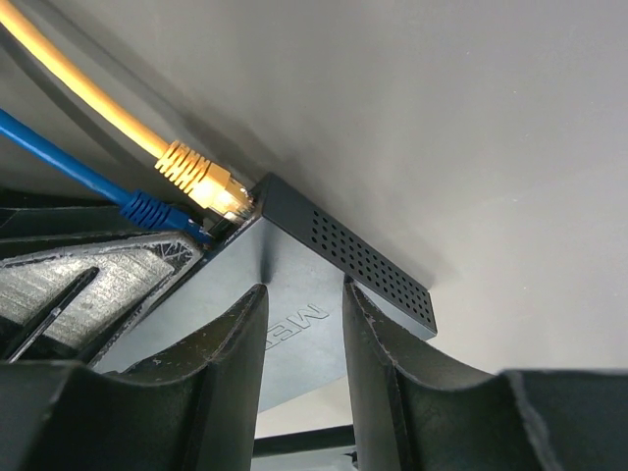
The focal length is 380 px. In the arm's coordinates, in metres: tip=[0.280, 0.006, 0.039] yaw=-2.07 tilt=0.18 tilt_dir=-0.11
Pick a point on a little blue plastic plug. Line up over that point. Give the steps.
Little blue plastic plug: at (148, 208)
Going straight down, the gripper lands at: (302, 277)
Error right in the picture: about -0.061 m
Error up in the picture: about 0.025 m
Picture right, in the arm's axes = (cos(yaw), sin(yaw)) = (cos(-2.07), sin(-2.07)) = (-0.479, -0.878)
Picture up, in the arm's axes = (-sin(yaw), cos(yaw)) = (0.878, -0.479)
Move = error right * picture right + error up * picture up = -0.061 * (-0.479, -0.878) + 0.025 * (0.878, -0.479) = (0.051, 0.042) m
Target = tip + move = (0.280, 0.006) + (0.051, 0.042) = (0.331, 0.048) m
Distance to move = sqrt(0.051^2 + 0.042^2) = 0.066 m
Lined up to begin with (within 0.02 m)? 0.066 >= 0.02, so no
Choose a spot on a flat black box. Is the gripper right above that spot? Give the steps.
Flat black box: at (363, 259)
Going straight down, the gripper lands at: (302, 277)
Error right in the picture: about 0.026 m
Error up in the picture: about -0.001 m
Picture right, in the arm's axes = (cos(yaw), sin(yaw)) = (cos(-2.07), sin(-2.07)) = (-0.479, -0.878)
Picture up, in the arm's axes = (-sin(yaw), cos(yaw)) = (0.878, -0.479)
Move = error right * picture right + error up * picture up = 0.026 * (-0.479, -0.878) + (-0.001) * (0.878, -0.479) = (-0.013, -0.022) m
Target = tip + move = (0.280, 0.006) + (-0.013, -0.022) = (0.267, -0.016) m
Distance to move = sqrt((-0.013)^2 + (-0.022)^2) = 0.026 m
Lined up (within 0.02 m)? 0.026 >= 0.02, so no
